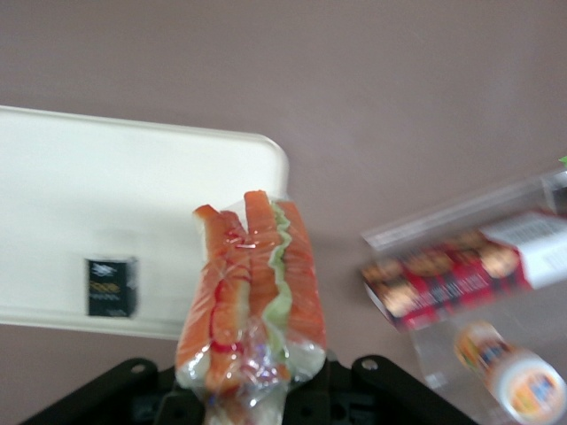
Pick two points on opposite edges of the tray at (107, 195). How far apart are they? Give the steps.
Actual span ≈ 27.2 cm
Opposite edges: (126, 333), (146, 123)
Span in the image = √((146 - 126)² + (333 - 123)²) = 211 px
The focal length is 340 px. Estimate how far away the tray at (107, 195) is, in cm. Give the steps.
Distance = focal length × actual span / span in the image = 340 × 27.2 / 211 = 43.8 cm
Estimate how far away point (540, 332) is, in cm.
46.9
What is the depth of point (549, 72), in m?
0.431
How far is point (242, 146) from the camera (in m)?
0.423
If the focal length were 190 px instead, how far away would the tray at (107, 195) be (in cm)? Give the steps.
Distance = focal length × actual span / span in the image = 190 × 27.2 / 211 = 24.5 cm
